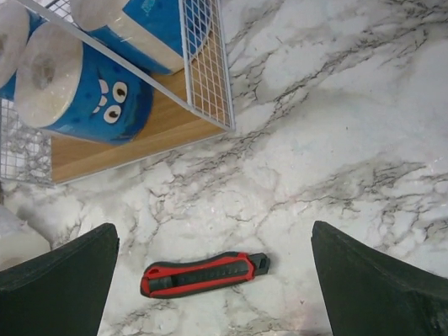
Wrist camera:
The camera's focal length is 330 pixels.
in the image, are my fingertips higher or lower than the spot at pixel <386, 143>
lower
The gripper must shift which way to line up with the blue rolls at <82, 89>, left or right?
left
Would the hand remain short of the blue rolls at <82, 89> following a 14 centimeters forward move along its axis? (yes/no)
yes
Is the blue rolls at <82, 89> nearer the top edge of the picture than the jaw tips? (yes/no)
yes
